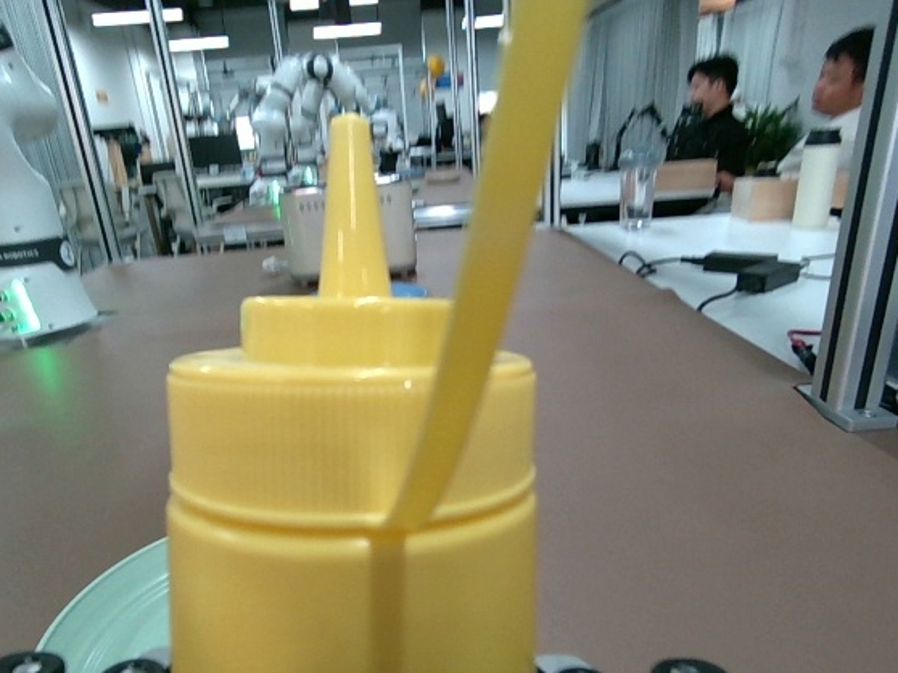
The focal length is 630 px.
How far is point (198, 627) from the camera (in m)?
0.089
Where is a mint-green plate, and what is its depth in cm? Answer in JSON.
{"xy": [97, 619], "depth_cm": 34.9}
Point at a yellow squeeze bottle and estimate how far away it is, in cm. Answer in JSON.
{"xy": [354, 564], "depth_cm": 8.1}
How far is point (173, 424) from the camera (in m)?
0.092
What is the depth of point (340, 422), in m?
0.079
